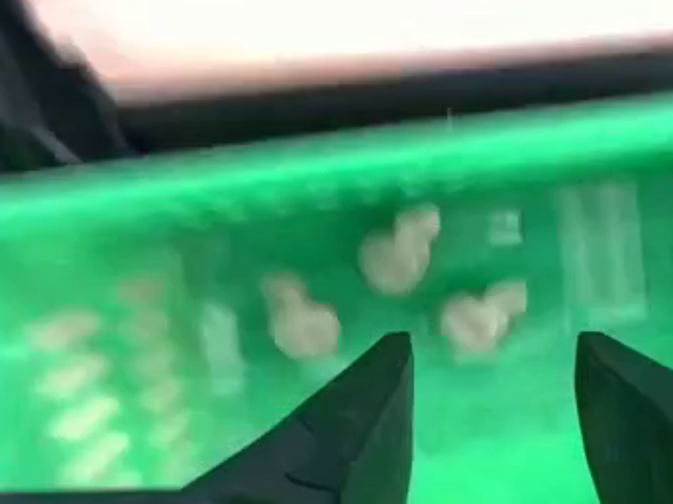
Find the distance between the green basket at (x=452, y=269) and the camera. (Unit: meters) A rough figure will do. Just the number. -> 0.14
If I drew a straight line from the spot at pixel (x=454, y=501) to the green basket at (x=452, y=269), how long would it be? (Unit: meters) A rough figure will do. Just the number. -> 0.06
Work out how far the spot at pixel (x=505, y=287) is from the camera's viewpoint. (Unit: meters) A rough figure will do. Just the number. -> 0.14
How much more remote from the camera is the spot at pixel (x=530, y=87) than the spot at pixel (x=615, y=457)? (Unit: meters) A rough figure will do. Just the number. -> 0.04
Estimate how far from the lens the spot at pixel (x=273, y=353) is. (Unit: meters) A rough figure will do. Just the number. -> 0.14
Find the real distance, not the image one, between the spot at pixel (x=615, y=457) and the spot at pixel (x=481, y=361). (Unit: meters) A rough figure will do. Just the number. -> 0.06
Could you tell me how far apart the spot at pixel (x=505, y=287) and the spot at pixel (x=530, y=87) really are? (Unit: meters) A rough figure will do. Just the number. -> 0.04
